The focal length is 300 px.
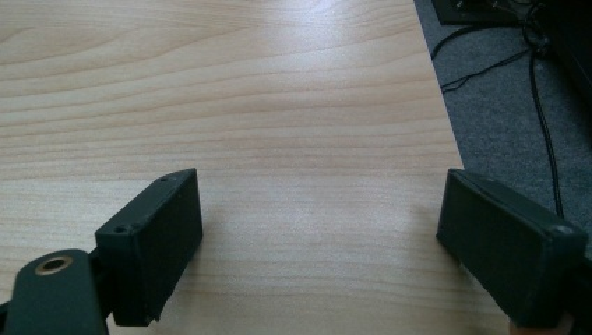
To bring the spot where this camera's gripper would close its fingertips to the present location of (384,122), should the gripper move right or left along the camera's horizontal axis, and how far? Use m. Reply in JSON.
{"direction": "right", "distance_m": 0.027}

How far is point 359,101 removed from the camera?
12.9 centimetres

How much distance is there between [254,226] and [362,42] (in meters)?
0.10

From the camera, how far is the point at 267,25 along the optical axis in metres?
0.15

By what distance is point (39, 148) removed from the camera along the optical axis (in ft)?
0.39

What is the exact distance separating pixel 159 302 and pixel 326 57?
119 millimetres

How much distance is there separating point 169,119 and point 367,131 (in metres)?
0.08

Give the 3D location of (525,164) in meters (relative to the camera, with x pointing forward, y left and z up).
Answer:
(0.821, -0.628, 0.009)

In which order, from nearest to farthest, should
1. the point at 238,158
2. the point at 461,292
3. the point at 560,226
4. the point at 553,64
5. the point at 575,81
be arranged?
the point at 560,226
the point at 461,292
the point at 238,158
the point at 575,81
the point at 553,64

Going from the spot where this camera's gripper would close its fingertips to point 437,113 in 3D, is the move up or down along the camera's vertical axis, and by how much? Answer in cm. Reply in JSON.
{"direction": "up", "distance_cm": 2.9}

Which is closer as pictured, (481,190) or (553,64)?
(481,190)

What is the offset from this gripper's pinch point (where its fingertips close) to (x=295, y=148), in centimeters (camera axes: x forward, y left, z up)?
(0.5, 0.9, 1.4)

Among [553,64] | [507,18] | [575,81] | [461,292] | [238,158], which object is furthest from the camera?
[507,18]

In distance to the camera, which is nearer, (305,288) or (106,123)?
(305,288)

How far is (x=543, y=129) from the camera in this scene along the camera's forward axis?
2.874 feet

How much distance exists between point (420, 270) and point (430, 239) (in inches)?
0.44

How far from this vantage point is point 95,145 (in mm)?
119

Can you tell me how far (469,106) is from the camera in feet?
3.00

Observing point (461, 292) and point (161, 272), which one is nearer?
point (161, 272)

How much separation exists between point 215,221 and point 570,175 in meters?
1.03

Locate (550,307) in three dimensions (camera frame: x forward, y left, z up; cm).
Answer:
(6.3, -5.3, -2.9)

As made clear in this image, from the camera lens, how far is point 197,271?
96 mm

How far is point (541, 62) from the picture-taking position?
3.301 feet

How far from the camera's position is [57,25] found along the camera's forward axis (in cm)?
15.3

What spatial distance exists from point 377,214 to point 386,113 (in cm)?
4.5

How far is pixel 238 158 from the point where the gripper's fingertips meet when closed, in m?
0.03

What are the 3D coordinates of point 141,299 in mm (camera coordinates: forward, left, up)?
(61, 31, -27)
